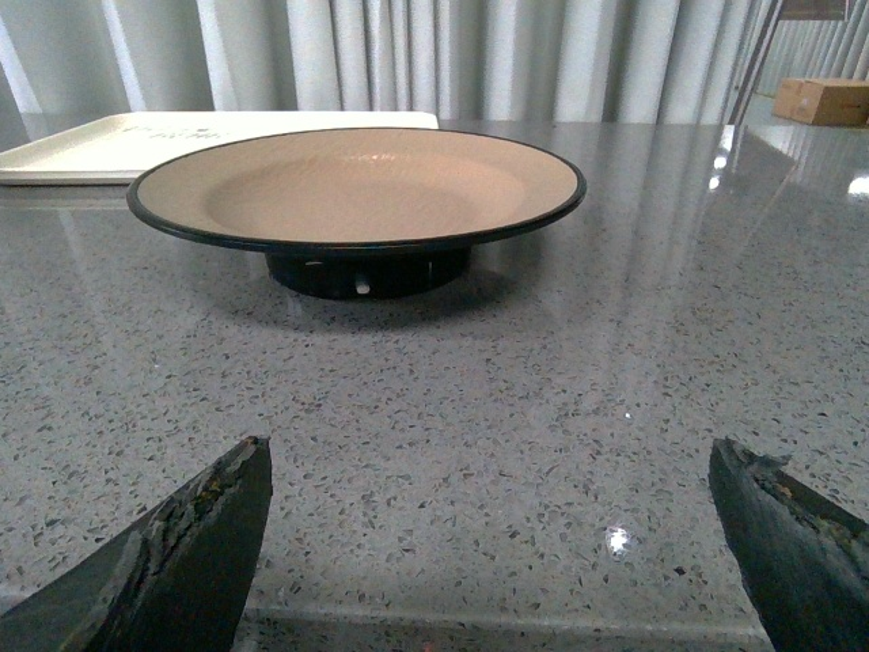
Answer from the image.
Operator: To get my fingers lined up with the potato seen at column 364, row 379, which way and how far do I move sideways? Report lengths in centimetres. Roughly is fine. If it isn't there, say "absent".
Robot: absent
